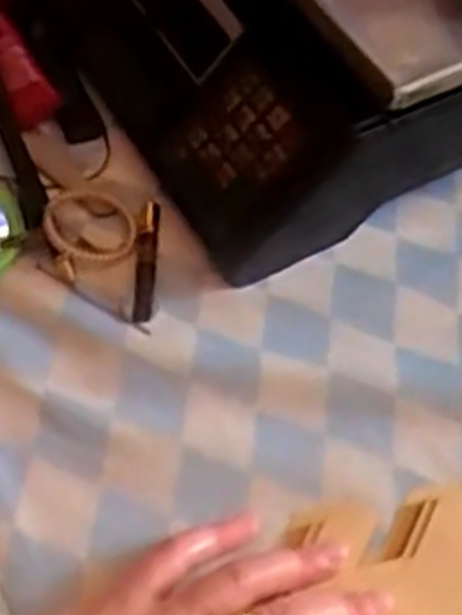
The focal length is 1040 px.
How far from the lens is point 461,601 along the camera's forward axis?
0.433 metres

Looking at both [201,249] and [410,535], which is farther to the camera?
[201,249]

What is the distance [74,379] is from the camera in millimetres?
487

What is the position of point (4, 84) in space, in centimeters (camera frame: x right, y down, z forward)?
(-12.9, -12.7, 59.2)

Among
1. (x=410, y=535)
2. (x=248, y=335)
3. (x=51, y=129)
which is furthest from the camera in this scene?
(x=51, y=129)

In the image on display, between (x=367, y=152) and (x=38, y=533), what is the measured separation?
0.225m

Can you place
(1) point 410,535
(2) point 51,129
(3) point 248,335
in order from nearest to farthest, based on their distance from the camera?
(1) point 410,535 → (3) point 248,335 → (2) point 51,129

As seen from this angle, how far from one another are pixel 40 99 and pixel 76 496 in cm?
23.6

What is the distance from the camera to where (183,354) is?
19.50 inches

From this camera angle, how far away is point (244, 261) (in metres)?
0.509

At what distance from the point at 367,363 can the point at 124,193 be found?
159mm

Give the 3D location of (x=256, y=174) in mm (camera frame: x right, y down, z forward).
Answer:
(13, -66, 511)

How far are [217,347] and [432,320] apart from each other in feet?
0.358

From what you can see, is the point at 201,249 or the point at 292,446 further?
the point at 201,249

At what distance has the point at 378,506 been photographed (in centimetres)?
46.1

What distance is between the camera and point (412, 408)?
0.488 m

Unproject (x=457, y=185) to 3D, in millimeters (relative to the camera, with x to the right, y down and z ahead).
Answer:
(123, -67, 557)

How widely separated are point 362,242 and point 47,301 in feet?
0.536

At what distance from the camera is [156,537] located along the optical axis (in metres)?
0.447

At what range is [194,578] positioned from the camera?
42.4cm

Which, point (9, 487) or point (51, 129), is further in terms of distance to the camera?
point (51, 129)

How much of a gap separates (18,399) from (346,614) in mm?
176

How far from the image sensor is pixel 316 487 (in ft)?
1.523
